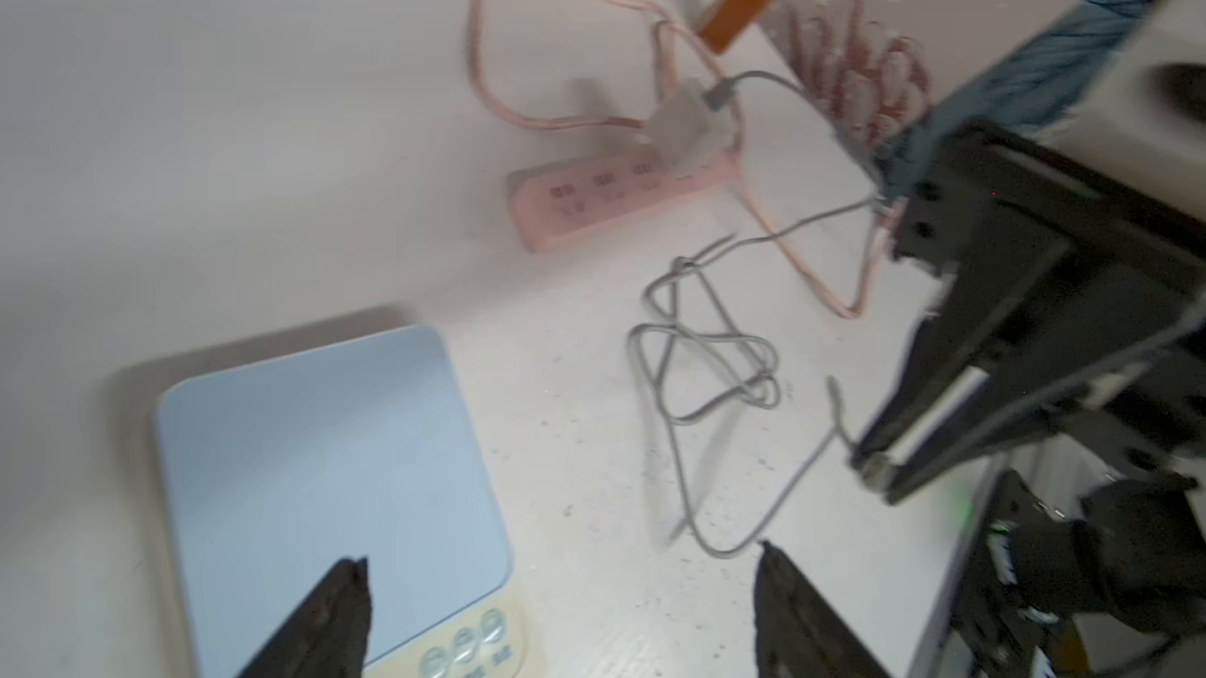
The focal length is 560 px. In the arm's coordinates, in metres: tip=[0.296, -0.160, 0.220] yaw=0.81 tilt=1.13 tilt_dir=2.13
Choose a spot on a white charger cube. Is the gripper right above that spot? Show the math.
White charger cube: at (686, 131)
Where the gripper would land: (337, 633)
Gap right in the picture: about 0.185 m
Gap up in the picture: about 0.312 m
Picture right, in the arm's axes = (cos(yaw), sin(yaw)) = (cos(0.81), sin(0.81)) = (0.689, 0.724)
Picture up, in the arm's axes = (-sin(yaw), cos(yaw)) = (-0.724, 0.689)
Move = gap right * picture right + gap up * picture up = 0.185 * (0.689, 0.724) + 0.312 * (-0.724, 0.689) = (-0.098, 0.349) m
Target = tip + move = (0.296, -0.160) + (-0.098, 0.349) = (0.198, 0.189) m
Distance to move = sqrt((-0.098)^2 + 0.349^2) = 0.362 m
Lined up (within 0.02 m)? 0.362 >= 0.02, so no
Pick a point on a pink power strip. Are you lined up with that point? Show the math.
Pink power strip: at (612, 195)
Where the gripper would land: (337, 633)
Gap right in the picture: about 0.137 m
Gap up in the picture: about 0.260 m
Picture right, in the arm's axes = (cos(yaw), sin(yaw)) = (cos(0.81), sin(0.81)) = (0.689, 0.724)
Picture up, in the arm's axes = (-sin(yaw), cos(yaw)) = (-0.724, 0.689)
Move = gap right * picture right + gap up * picture up = 0.137 * (0.689, 0.724) + 0.260 * (-0.724, 0.689) = (-0.094, 0.278) m
Target = tip + move = (0.296, -0.160) + (-0.094, 0.278) = (0.202, 0.118) m
Distance to move = sqrt((-0.094)^2 + 0.278^2) = 0.293 m
Lined up (within 0.02 m)? 0.293 >= 0.02, so no
